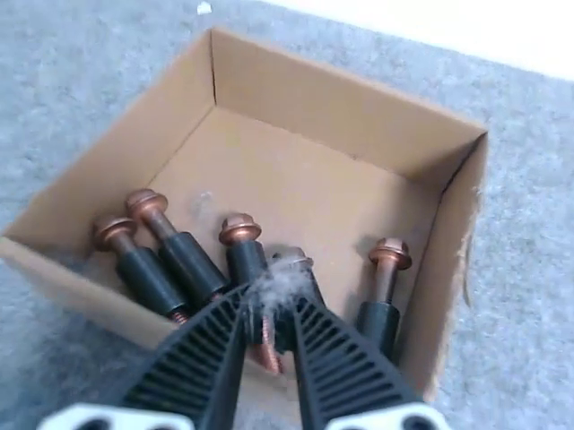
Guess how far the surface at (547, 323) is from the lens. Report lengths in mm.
200
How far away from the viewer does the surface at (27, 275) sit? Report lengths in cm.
15
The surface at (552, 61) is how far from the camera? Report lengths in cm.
30
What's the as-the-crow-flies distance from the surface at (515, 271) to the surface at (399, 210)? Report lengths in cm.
7
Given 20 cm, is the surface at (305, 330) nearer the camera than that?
yes
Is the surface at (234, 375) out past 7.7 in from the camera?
no
